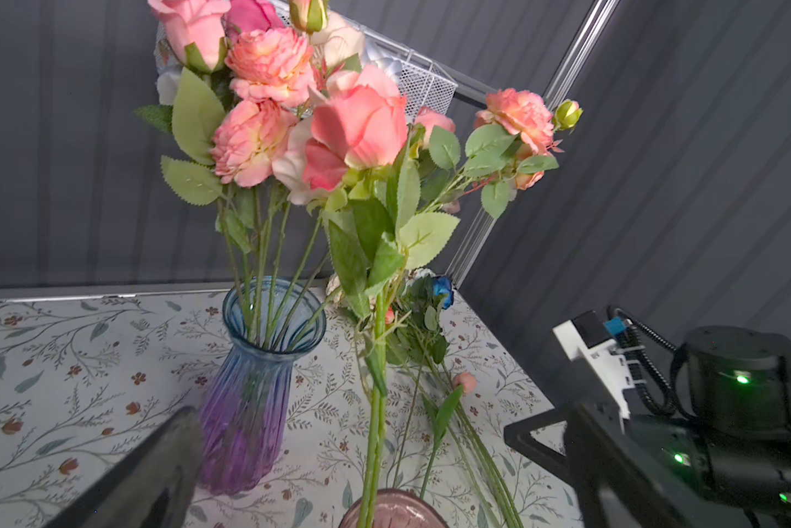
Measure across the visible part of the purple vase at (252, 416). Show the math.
Actual size ≈ 22.4 cm
Endpoints: (237, 492), (282, 279)
Apparent size = √((282 - 237)² + (492 - 279)²) = 218 px
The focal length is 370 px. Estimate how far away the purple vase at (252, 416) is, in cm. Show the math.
Distance = focal length · actual size / apparent size = 370 · 22.4 / 218 = 38.0 cm
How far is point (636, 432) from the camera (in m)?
0.317
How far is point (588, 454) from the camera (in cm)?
8.4
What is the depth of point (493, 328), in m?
0.969
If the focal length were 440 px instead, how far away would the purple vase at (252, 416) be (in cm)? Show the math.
Distance = focal length · actual size / apparent size = 440 · 22.4 / 218 = 45.2 cm
